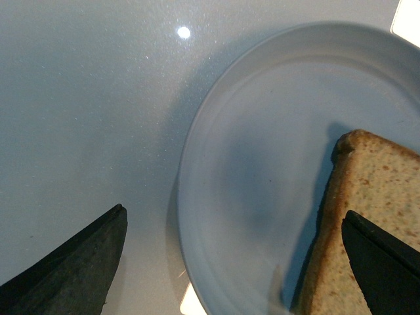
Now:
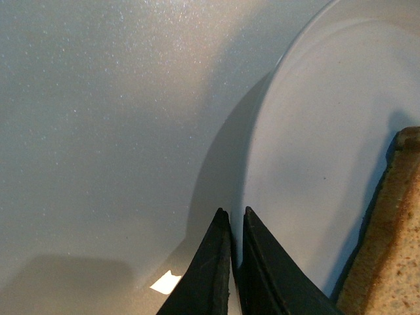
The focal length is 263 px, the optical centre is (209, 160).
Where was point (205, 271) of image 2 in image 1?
on the gripper
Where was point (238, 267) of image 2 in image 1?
on the gripper
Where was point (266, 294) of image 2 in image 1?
on the gripper
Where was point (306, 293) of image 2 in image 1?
on the gripper
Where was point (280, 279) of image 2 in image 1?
on the gripper
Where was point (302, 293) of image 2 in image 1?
on the gripper
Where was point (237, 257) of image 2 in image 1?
on the gripper
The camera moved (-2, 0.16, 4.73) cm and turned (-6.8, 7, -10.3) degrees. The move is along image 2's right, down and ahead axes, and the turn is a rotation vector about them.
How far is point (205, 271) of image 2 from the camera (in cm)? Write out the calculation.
In image 1: it moves with the camera, so can't triangulate
Depth by eye: about 6.8 cm
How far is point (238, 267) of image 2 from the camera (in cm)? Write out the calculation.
In image 1: it moves with the camera, so can't triangulate
Depth by eye: about 8.3 cm
